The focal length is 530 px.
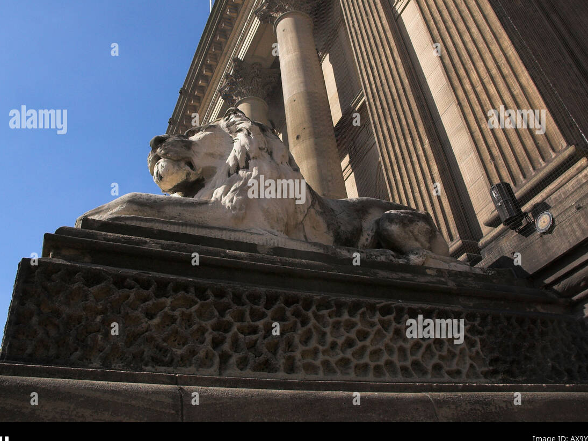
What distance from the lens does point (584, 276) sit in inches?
173

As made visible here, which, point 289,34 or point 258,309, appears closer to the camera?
point 258,309

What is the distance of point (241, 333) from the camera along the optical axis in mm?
2878

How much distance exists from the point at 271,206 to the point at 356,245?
3.29 ft

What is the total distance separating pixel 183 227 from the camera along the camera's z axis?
3535 millimetres

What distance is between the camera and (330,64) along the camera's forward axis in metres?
15.6

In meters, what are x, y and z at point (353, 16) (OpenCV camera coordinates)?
(1.24, -4.26, 11.11)

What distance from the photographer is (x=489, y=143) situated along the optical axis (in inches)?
267

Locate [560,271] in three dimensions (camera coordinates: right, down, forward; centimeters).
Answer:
(226, 43, 458)

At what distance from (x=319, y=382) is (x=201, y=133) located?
2.85m

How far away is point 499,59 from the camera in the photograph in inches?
268

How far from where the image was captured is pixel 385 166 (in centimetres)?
920

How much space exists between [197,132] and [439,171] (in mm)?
4480

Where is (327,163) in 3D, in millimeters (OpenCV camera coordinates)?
(728, -1264, 11682)

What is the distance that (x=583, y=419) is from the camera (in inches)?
105

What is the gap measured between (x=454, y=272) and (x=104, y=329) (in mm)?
2679

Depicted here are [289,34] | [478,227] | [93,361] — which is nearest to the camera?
[93,361]

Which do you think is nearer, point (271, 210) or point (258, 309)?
point (258, 309)

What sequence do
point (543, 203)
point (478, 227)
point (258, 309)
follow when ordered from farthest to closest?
point (478, 227)
point (543, 203)
point (258, 309)

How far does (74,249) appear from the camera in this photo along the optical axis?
2.81 m

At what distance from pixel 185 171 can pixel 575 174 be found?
3.82 meters

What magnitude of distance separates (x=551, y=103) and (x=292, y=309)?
15.2 feet

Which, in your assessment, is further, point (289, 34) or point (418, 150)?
point (289, 34)
